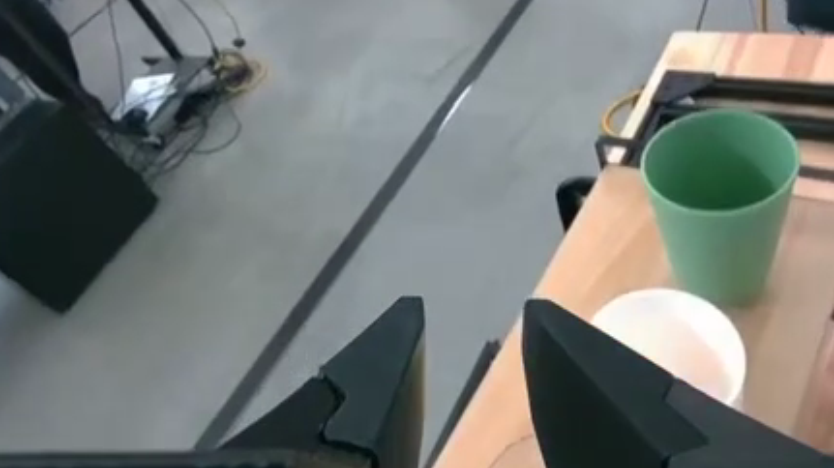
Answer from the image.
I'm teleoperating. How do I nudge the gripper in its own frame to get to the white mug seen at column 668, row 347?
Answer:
Move the gripper 140 millimeters right, 148 millimeters down and 230 millimeters forward.
